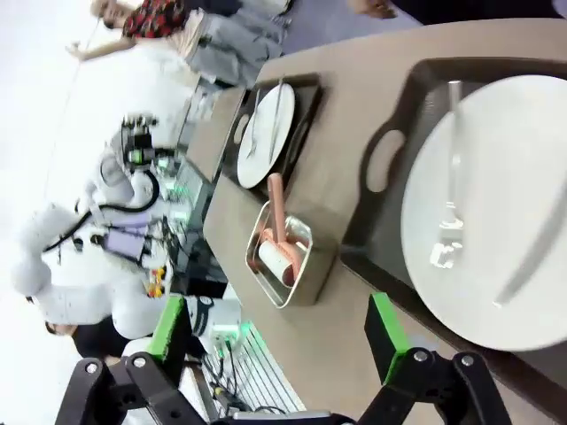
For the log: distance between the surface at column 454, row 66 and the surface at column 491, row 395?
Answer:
35.9 centimeters
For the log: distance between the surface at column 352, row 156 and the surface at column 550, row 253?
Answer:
33.0 centimeters
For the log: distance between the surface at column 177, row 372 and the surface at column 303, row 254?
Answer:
36.4 centimeters
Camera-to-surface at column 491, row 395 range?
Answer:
6.9 centimeters
